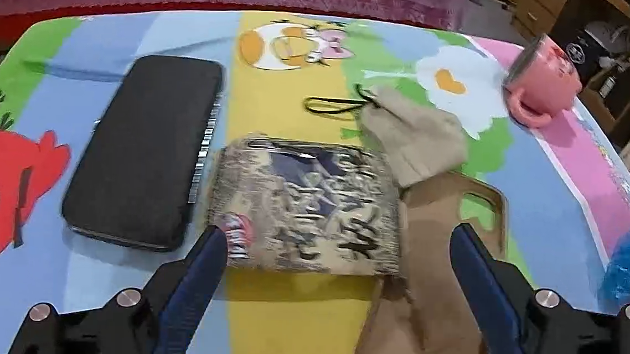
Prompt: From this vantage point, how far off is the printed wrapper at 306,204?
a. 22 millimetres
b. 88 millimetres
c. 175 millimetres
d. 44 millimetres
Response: c.

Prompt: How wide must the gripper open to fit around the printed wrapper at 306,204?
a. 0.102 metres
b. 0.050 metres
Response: a.

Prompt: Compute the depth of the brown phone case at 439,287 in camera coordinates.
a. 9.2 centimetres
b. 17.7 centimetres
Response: b.

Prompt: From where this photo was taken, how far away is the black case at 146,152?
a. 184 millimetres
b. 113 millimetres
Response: a.

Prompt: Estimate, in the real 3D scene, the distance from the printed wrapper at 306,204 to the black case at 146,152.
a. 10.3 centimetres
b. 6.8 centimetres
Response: a.

